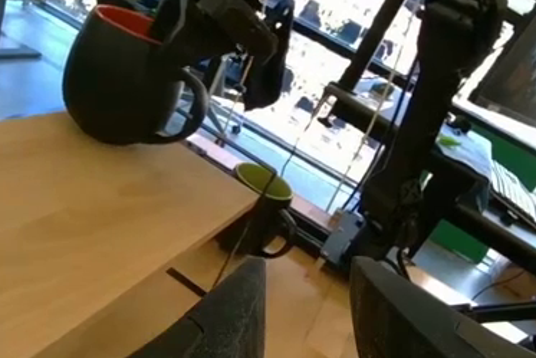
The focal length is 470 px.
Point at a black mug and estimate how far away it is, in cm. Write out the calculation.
Pixel: (122, 82)
Edges: (81, 29), (169, 141)
Size in pixels = √((169 − 81)² + (141 − 29)²) = 142 px
Actual size ≈ 11.9 cm
Distance from the camera = focal length × actual size ÷ size in pixels = 470 × 11.9 ÷ 142 = 39.4 cm
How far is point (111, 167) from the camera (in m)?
0.403
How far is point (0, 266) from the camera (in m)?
0.262
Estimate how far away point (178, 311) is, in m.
0.506
